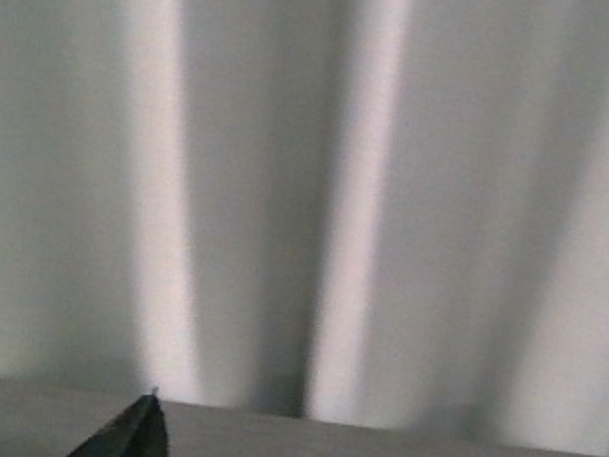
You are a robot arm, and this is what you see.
Estimate depth: the spot at pixel column 557, row 207.
(A) 33.2 inches (B) 19.3 inches (C) 6.5 inches (D) 11.2 inches
Answer:
B
What's the distance to the spot at pixel column 583, row 335 from the camera position?
(A) 20.7 inches (B) 12.3 inches (C) 7.3 inches (D) 34.9 inches
Answer:
A
How far is the spot at pixel column 539, row 185 from where the picture was taken?
(A) 31.9 inches (B) 19.0 inches (C) 53.4 inches
Answer:
B
What's the camera's distance to the spot at pixel column 303, row 261?
(A) 170.4 inches (B) 85.4 inches (C) 21.5 inches (D) 42.8 inches
Answer:
C
